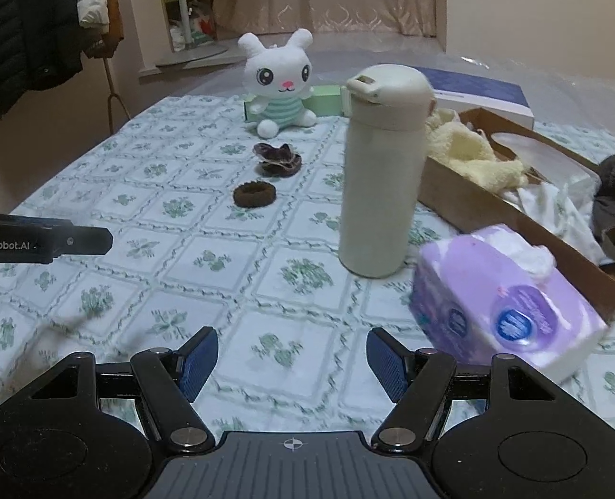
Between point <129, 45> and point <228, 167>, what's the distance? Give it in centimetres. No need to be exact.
150 cm
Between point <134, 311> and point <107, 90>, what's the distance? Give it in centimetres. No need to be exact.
158 cm
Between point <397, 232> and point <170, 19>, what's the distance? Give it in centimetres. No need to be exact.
198 cm
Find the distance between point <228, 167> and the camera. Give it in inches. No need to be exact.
20 in
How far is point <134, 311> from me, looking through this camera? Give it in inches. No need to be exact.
12 in
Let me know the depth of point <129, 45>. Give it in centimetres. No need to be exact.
141 cm
